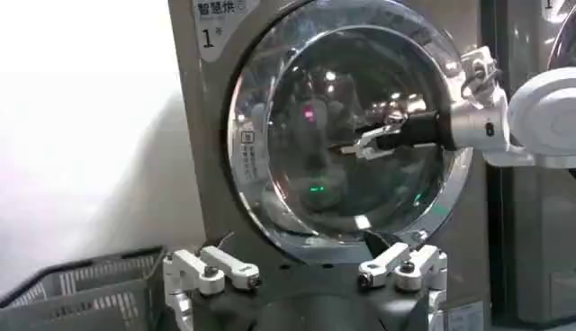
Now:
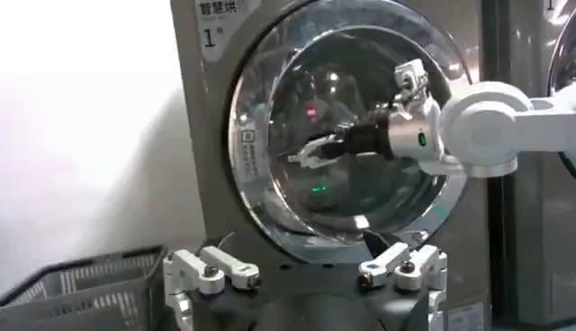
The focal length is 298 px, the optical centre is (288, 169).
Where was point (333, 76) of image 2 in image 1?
[331, 76]
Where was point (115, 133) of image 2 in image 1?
[114, 134]
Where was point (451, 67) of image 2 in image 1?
[448, 65]
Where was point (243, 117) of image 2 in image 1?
[241, 117]
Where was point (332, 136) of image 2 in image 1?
moved
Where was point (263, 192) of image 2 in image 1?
[261, 193]
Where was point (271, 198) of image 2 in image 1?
[269, 198]
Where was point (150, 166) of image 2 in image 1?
[150, 167]
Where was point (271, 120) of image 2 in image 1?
[270, 121]
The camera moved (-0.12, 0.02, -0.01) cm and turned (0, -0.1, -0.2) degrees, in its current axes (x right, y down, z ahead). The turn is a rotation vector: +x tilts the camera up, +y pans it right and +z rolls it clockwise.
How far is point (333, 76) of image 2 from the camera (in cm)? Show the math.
Match in image 1: (331, 76)
Lens distortion: small
With the camera's turn undone = (331, 76) rotated by (0, 0.1, 0.2) degrees = (332, 76)
Shift in x = 332 - 333 = -1 px, too small to triangulate
Estimated depth ≈ 62.3 cm
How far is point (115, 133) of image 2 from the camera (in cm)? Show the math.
Match in image 1: (114, 134)
Lens distortion: small
With the camera's turn undone = (114, 134) rotated by (0, 0.1, 0.2) degrees = (115, 133)
Shift in x = 115 - 115 = 0 px, too small to triangulate
Estimated depth ≈ 136.0 cm
